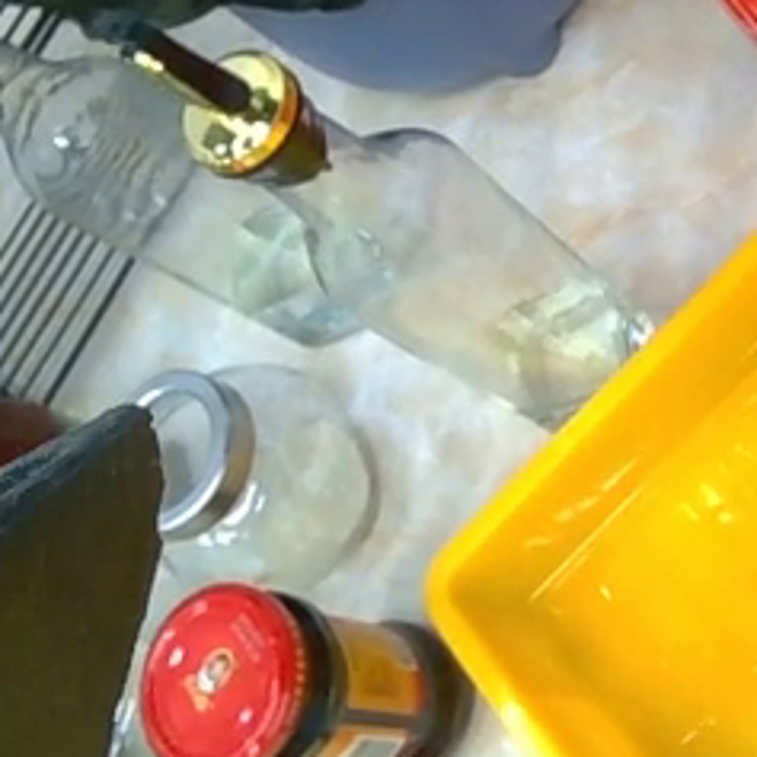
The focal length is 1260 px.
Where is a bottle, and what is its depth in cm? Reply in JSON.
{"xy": [429, 250], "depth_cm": 39.8}
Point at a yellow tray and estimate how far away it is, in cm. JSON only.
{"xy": [669, 614], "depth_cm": 50.4}
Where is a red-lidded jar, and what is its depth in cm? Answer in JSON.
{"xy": [266, 688], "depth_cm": 41.6}
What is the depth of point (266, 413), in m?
0.53
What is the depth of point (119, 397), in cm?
67.6
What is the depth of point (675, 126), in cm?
59.1
